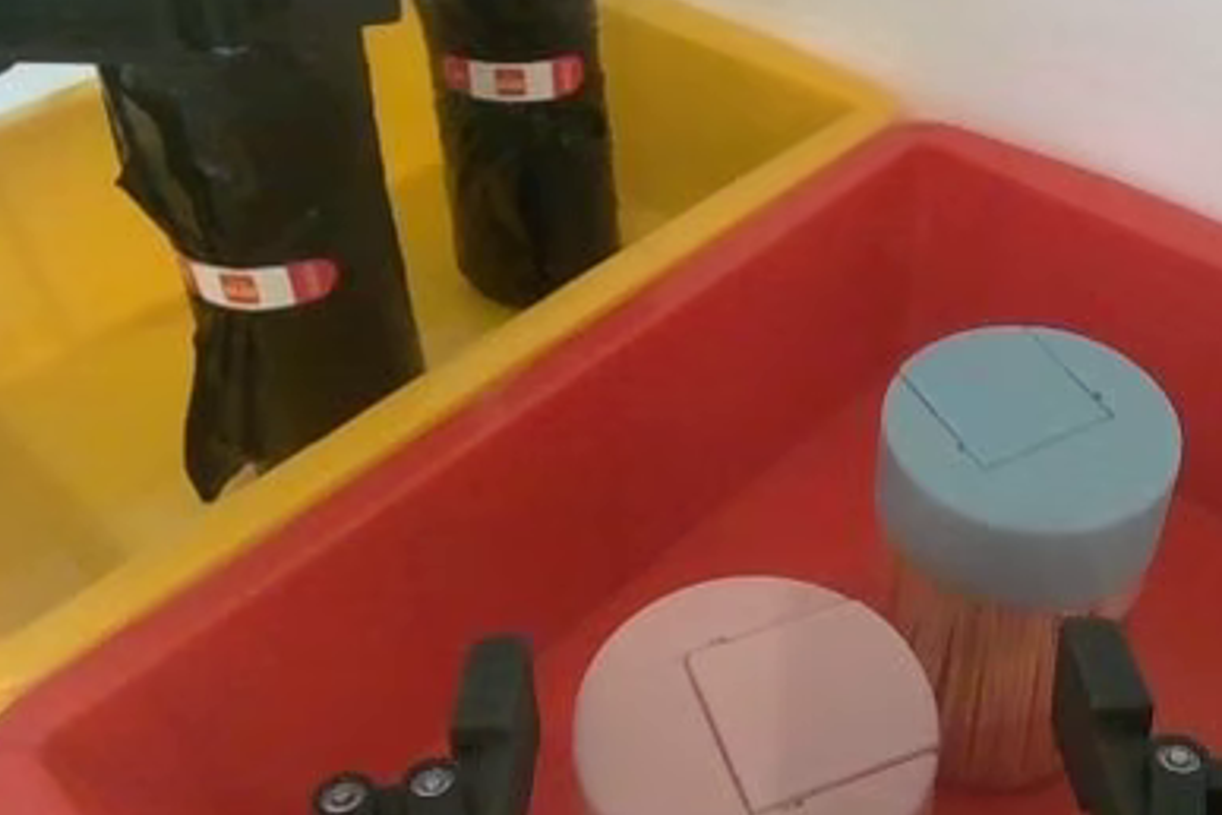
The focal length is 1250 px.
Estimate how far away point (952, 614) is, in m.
0.209
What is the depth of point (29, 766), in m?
0.178
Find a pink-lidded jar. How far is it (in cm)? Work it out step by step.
Position in the image: (753, 740)
Edge pixels: (573, 745), (936, 745)
Span in the image = 936 - 573 = 363 px
Actual span ~ 4.8 cm
Depth = focal length * actual span / span in the image = 1250 * 4.8 / 363 = 16.5 cm
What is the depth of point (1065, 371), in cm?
21.6
